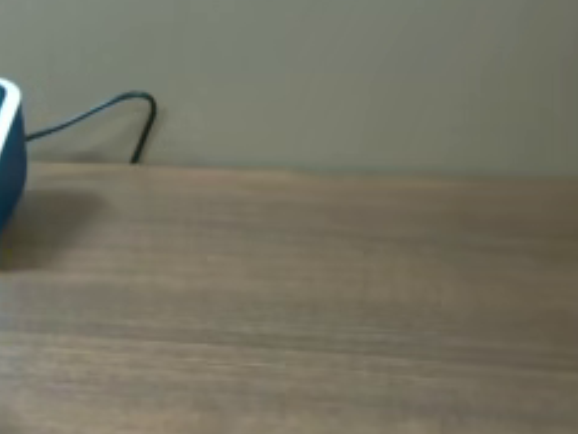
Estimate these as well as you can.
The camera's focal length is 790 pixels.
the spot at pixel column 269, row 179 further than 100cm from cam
no
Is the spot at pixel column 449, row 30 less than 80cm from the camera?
yes
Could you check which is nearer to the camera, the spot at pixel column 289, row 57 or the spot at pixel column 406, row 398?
the spot at pixel column 406, row 398
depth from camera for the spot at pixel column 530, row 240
53.5cm
